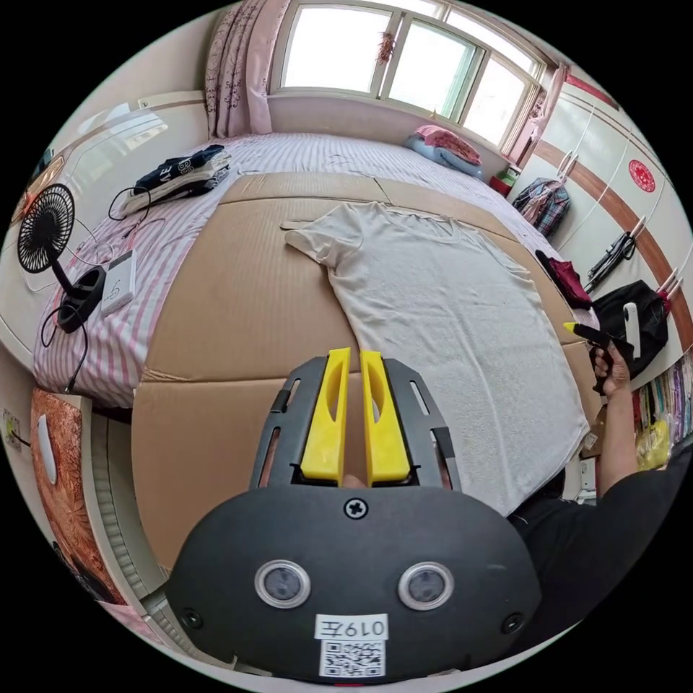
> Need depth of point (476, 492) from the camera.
26 cm from the camera.
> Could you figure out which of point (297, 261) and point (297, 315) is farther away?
Point (297, 261) is deeper.
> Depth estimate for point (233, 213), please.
Point (233, 213) sits about 50 cm away.
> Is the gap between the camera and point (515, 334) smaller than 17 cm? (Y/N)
N.
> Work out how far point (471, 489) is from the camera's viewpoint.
Somewhere near 26 cm.
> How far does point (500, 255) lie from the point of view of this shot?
Point (500, 255) sits about 63 cm away.
